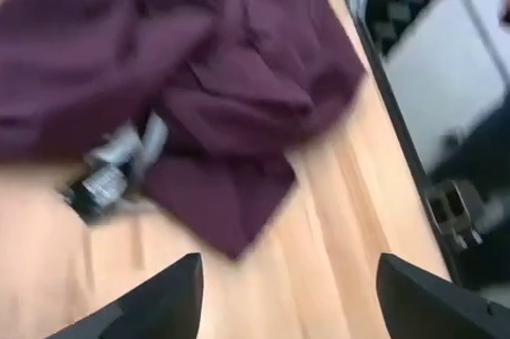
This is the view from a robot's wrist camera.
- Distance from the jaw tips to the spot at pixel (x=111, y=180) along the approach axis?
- 10.5 in.
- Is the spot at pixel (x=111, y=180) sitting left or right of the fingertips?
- Left.
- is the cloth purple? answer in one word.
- yes
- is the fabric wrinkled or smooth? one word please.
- wrinkled
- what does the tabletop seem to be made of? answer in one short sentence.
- it looks like it's made of light wood.
